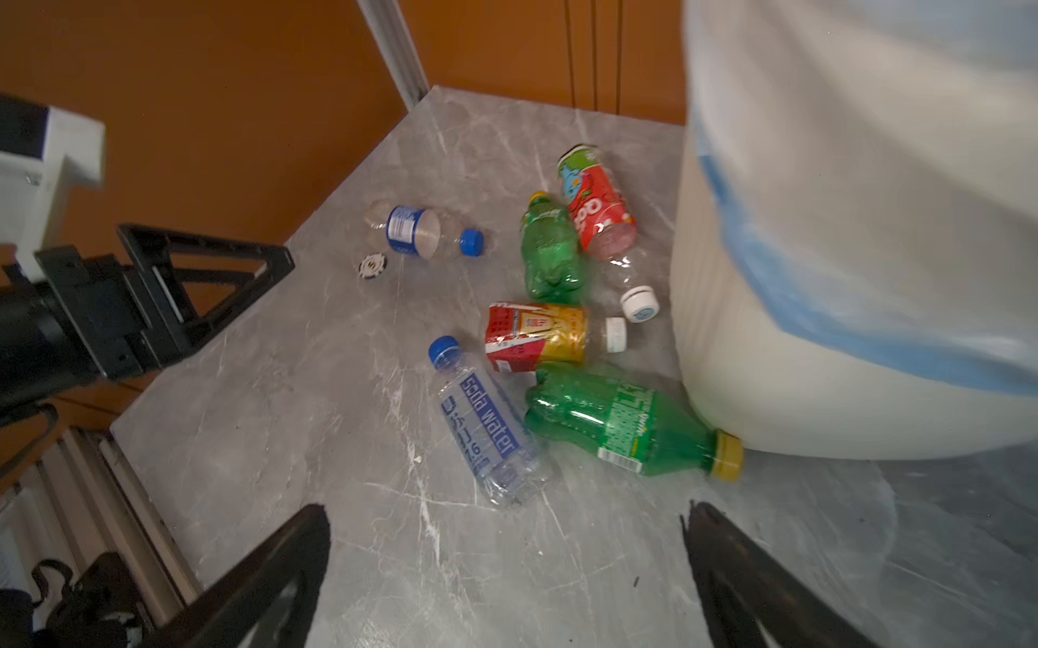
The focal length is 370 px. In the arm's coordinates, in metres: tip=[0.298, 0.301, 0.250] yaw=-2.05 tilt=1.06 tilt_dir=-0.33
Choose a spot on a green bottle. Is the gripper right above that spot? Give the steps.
Green bottle: at (611, 417)
Spot straight below the gripper: (579, 550)
Gap right in the image ≈ 0.037 m
Gap up in the image ≈ 0.078 m
Image right, in the arm's axes = (cos(yaw), sin(yaw)) = (cos(-2.05), sin(-2.05)) = (-0.461, -0.887)
Image up, in the arm's axes = (-sin(yaw), cos(yaw)) = (0.887, -0.461)
Move = gap right · image right + gap up · image up = 0.037 · (-0.461, -0.887) + 0.078 · (0.887, -0.461) = (0.052, -0.069) m
New position = tip + move = (0.298, 0.301) + (0.052, -0.069) = (0.350, 0.232) m
Distance to move = √(0.052² + (-0.069)²) = 0.086 m
Lined up (within 0.02 m)? 0.086 ≥ 0.02, so no
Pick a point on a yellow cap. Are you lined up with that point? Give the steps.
Yellow cap: at (726, 468)
Spot straight below the gripper: (579, 550)
Gap right in the image ≈ 0.111 m
Gap up in the image ≈ 0.043 m
Image right, in the arm's axes = (cos(yaw), sin(yaw)) = (cos(-2.05), sin(-2.05)) = (-0.461, -0.887)
Image up, in the arm's axes = (-sin(yaw), cos(yaw)) = (0.887, -0.461)
Move = gap right · image right + gap up · image up = 0.111 · (-0.461, -0.887) + 0.043 · (0.887, -0.461) = (-0.013, -0.118) m
New position = tip + move = (0.298, 0.301) + (-0.013, -0.118) = (0.285, 0.183) m
Distance to move = √((-0.013)² + (-0.118)²) = 0.119 m
Lined up (within 0.02 m)? 0.119 ≥ 0.02, so no
